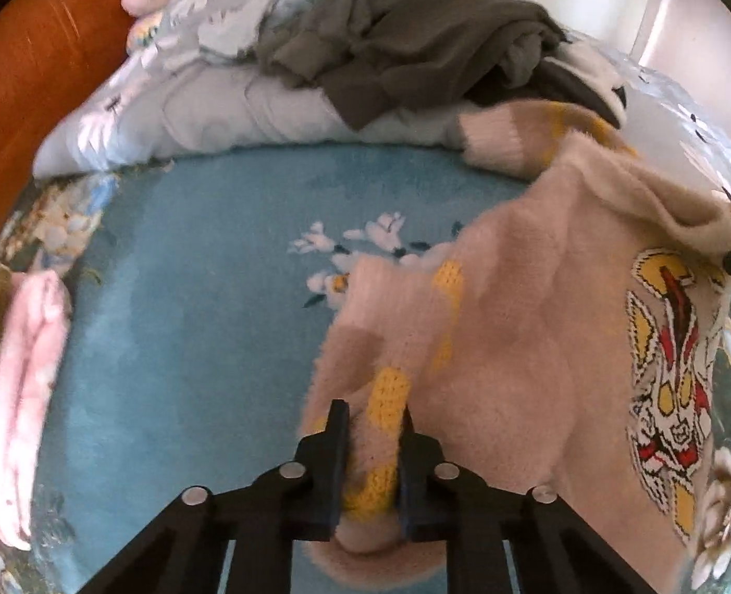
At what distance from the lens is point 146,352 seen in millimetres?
204

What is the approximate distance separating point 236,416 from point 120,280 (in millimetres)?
183

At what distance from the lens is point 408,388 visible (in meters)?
0.107

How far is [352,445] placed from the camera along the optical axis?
90mm

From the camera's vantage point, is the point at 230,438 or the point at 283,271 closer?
the point at 230,438

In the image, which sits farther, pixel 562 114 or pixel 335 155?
pixel 335 155

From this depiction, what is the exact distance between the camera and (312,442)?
87mm

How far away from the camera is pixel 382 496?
78 mm

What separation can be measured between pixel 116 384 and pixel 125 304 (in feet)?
0.238

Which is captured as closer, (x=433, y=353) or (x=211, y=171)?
(x=433, y=353)

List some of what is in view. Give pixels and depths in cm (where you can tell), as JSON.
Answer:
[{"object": "fuzzy beige sweater", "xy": [531, 333]}, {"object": "orange headboard", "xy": [5, 73]}, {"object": "pale floral duvet", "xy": [177, 109], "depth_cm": 26.6}, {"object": "blue bedspread", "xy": [193, 323], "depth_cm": 21.6}]

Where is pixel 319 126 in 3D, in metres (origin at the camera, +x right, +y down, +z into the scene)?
(-0.043, -0.165, 0.273)

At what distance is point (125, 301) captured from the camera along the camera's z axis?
0.740ft

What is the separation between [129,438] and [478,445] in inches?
9.21

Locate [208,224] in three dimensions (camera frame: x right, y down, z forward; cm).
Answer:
(-14.1, -6.8, 25.9)

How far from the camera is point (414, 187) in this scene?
27.0 cm

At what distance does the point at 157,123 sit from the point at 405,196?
0.291m

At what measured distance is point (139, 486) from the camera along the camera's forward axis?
0.156 metres
